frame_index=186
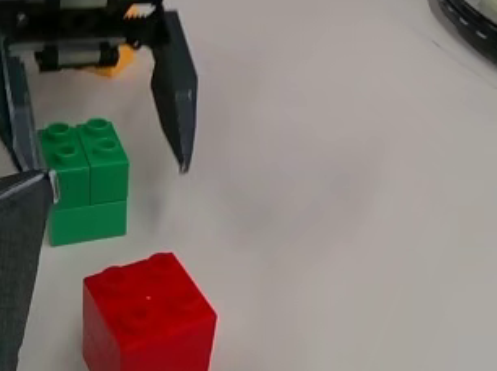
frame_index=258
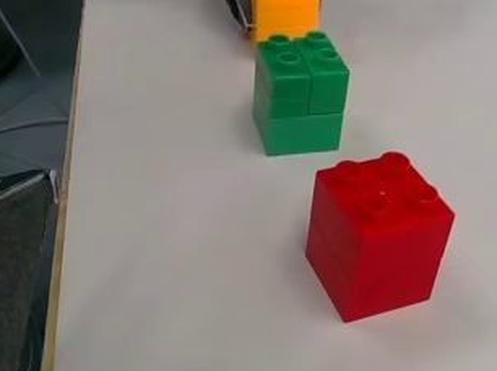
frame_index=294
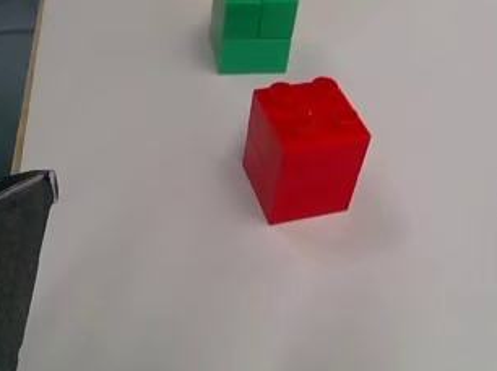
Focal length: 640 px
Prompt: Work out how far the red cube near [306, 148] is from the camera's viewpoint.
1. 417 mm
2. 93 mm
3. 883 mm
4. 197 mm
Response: 4.

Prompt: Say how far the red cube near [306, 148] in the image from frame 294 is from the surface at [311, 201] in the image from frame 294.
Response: 26 mm.

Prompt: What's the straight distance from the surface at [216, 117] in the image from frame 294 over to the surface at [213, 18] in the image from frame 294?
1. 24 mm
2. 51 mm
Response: 2.

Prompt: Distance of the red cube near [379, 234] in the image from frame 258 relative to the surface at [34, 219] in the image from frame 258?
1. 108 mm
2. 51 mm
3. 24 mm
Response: 1.

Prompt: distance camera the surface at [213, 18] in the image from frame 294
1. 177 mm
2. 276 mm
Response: 2.

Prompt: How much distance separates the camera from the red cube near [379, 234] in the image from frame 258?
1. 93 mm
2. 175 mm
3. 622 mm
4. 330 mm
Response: 2.

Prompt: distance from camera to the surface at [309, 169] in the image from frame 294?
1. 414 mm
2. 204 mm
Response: 2.

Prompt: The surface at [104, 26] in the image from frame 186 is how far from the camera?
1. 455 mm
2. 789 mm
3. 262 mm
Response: 3.

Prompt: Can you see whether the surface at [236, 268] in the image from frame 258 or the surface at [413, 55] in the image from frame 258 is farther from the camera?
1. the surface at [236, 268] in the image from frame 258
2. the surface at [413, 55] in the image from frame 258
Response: 2.

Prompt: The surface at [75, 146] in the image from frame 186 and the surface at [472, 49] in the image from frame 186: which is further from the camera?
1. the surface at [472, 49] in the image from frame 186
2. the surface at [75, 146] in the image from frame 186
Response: 1.

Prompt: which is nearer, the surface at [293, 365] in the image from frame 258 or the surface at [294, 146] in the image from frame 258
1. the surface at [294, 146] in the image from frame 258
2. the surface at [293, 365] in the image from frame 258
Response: 2.

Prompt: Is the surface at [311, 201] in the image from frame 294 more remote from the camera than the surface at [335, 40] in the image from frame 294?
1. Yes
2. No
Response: 2.

